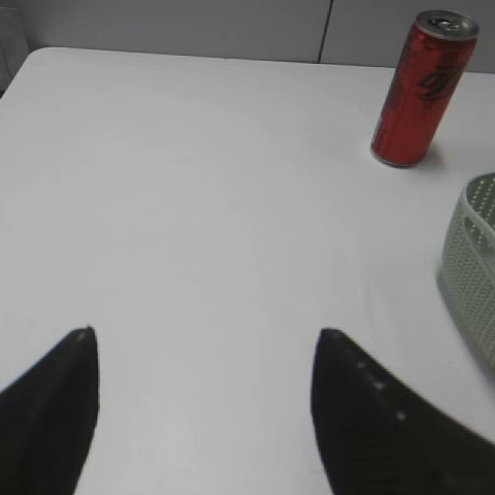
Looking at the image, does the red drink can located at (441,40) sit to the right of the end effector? yes
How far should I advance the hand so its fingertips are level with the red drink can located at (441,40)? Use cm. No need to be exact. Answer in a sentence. Along the tool axis, the red drink can located at (441,40) sits beyond the tool tip by 36 centimeters.
